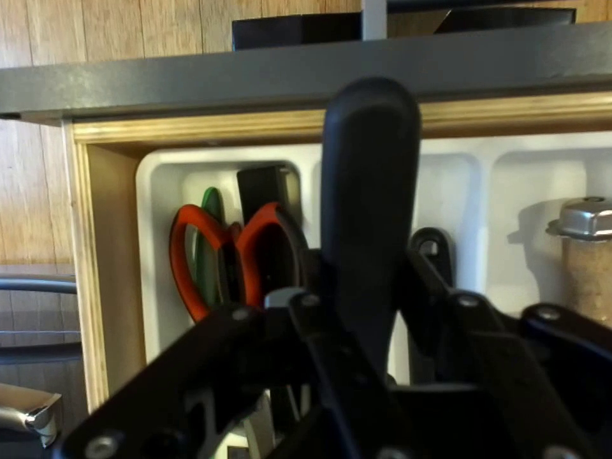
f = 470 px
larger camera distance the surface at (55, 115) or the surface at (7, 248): the surface at (7, 248)
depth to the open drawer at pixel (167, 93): 20 centimetres
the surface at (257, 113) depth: 22 centimetres
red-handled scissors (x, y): (245, 246)
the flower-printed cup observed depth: no flower-printed cup visible
